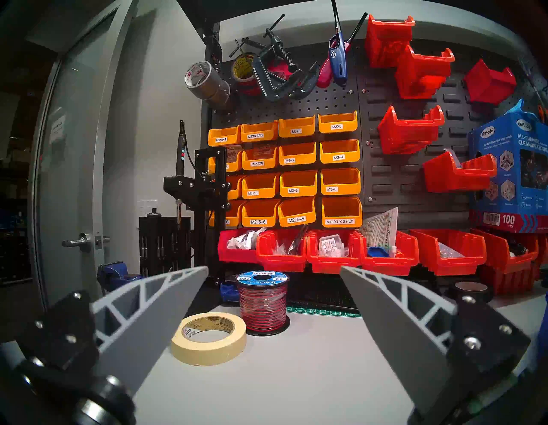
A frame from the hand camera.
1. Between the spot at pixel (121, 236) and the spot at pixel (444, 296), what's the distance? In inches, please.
Around 48.5 in
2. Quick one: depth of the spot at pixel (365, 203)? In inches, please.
Around 21.2 in
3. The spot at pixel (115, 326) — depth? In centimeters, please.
Around 6.1 cm
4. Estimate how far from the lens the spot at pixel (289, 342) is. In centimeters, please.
Around 30.8 cm
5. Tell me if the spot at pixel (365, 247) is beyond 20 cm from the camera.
Yep
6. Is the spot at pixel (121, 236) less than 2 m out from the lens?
Yep
